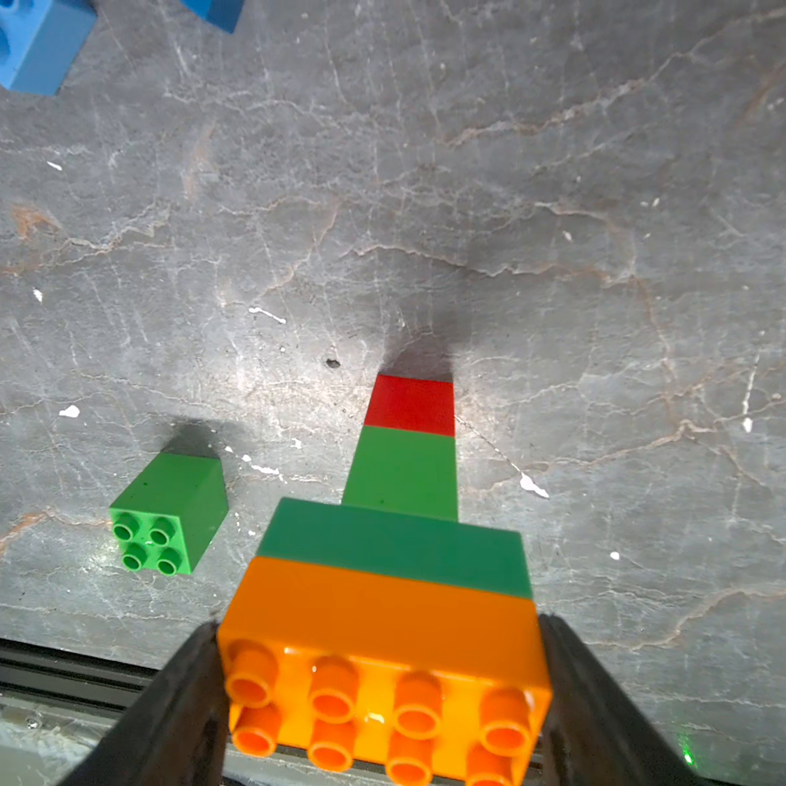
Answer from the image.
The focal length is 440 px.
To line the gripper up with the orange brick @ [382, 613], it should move 0.1 cm left and 1.0 cm up.
